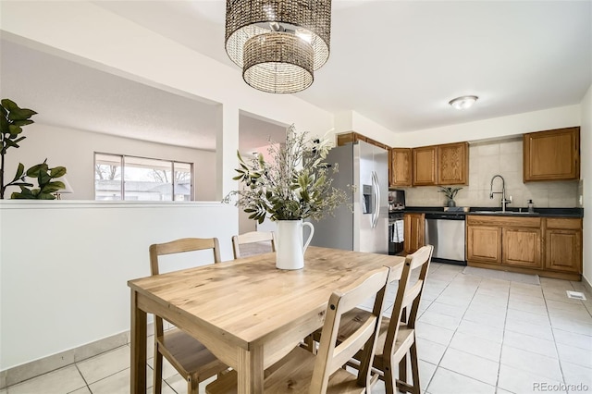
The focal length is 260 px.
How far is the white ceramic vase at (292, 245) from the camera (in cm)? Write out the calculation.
Opposite edges: (294, 220), (294, 270)
Actual size: about 26.8 cm
Size in the image = 270 - 220 = 50 px
Distance from the camera = focal length * actual size / size in the image = 260 * 26.8 / 50 = 139.4 cm
